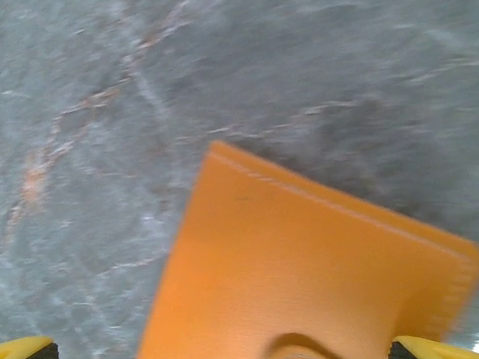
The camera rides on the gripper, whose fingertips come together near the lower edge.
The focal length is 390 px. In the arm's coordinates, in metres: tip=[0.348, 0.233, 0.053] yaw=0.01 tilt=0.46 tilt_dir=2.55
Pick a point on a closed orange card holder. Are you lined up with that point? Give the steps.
Closed orange card holder: pixel (296, 301)
Going straight down, the gripper lands at: (247, 318)
Gap right in the image ≈ 0.014 m
Gap up in the image ≈ 0.008 m
Image right, in the arm's axes = (cos(yaw), sin(yaw)) = (cos(0.01), sin(0.01)) = (1.000, 0.010)
Image up, in the arm's axes = (-sin(yaw), cos(yaw)) = (-0.010, 1.000)
Move = gap right × image right + gap up × image up = 0.014 × (1.000, 0.010) + 0.008 × (-0.010, 1.000) = (0.014, 0.008) m
Goal = tip + move = (0.348, 0.233) + (0.014, 0.008) = (0.362, 0.241) m
Distance to move = √(0.014² + 0.008²) = 0.016 m
Lined up (within 0.02 m)? 0.016 < 0.02, so yes
